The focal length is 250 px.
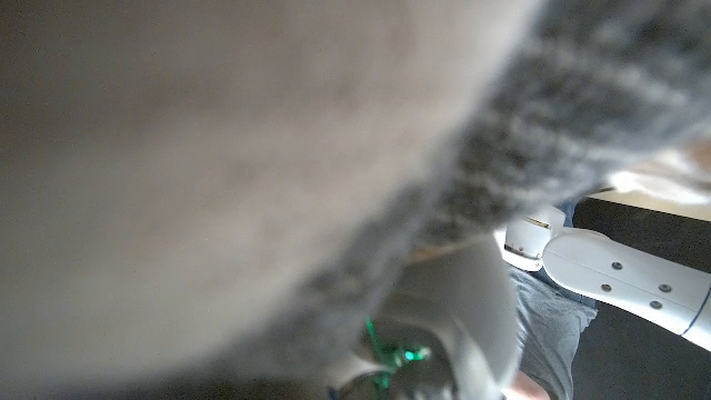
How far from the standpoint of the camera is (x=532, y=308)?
3.348 feet

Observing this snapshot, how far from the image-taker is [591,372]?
4.417 feet

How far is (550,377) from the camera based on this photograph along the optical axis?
101.6 centimetres

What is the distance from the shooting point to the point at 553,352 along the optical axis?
1001mm

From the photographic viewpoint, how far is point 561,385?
1004 mm

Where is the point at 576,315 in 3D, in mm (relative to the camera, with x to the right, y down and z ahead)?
(849, 380, 928)

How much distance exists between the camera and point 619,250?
0.993 ft

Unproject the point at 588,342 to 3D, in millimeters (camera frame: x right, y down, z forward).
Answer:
(1312, 698, 1361)

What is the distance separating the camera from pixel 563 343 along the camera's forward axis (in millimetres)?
984

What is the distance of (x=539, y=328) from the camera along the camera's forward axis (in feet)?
3.343

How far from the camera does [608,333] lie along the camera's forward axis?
1.325 meters
